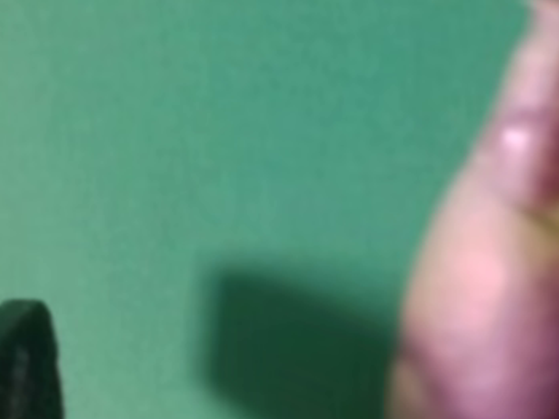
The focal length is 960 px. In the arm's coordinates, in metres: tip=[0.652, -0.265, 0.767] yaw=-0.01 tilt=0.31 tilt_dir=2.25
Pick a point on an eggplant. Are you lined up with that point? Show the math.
Eggplant: pixel (519, 278)
Going straight down, the gripper lands at: (423, 326)
Offset right in the image ≈ 0.013 m
Offset up in the image ≈ 0.011 m
Image right, in the arm's axes = (cos(yaw), sin(yaw)) = (cos(-0.01), sin(-0.01)) = (1.000, -0.010)
Image up, in the arm's axes = (-sin(yaw), cos(yaw)) = (0.010, 1.000)
Move = offset right × image right + offset up × image up = 0.013 × (1.000, -0.010) + 0.011 × (0.010, 1.000) = (0.013, 0.011) m
Target = tip + move = (0.652, -0.265) + (0.013, 0.011) = (0.665, -0.254) m
Length of the move = √(0.013² + 0.011²) = 0.017 m
Lined up (within 0.02 m)? 0.017 < 0.02, so yes
